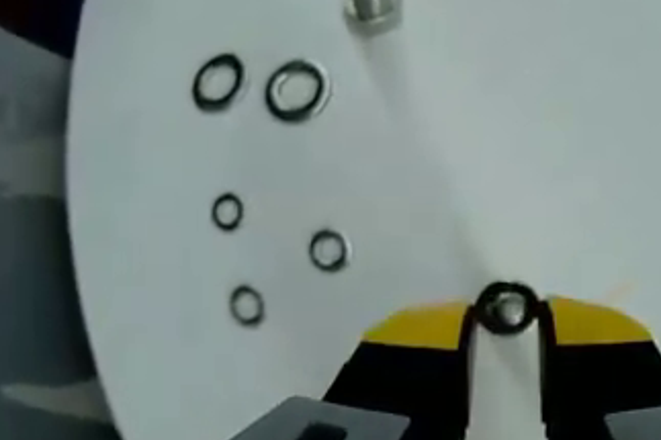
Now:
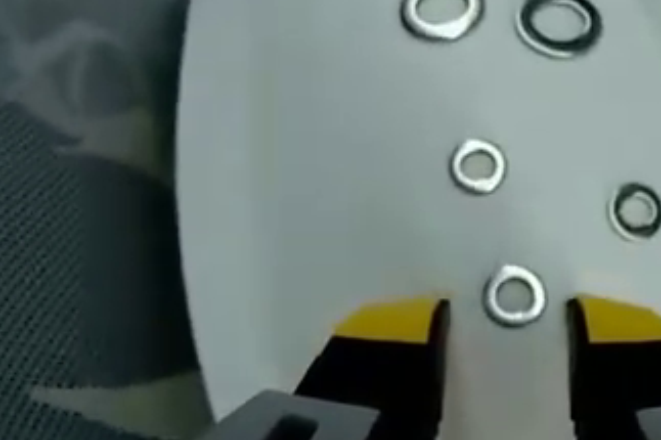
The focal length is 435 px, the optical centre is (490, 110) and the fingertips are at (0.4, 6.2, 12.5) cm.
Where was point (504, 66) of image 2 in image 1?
[256, 132]
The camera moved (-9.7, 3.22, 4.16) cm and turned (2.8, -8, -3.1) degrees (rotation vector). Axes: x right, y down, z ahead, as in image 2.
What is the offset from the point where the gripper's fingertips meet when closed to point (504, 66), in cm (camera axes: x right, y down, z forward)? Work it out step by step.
Same point in image 1: (256, 132)
Lens distortion: too large to triangulate
Depth by eye ≈ 16.7 cm
Right of the camera = (x − centre x) × depth ÷ focal length = (504 − 490) × 16.7 ÷ 435 = 0.5 cm
Down from the camera = (y − centre y) × depth ÷ focal length = (66 − 110) × 16.7 ÷ 435 = -1.7 cm
Offset = (right, down, depth) − fingertips = (0.5, -1.7, 16.7) − (0.4, 6.2, 12.5) = (0.1, -7.9, 4.2) cm
Is that point where the fingertips would close? no
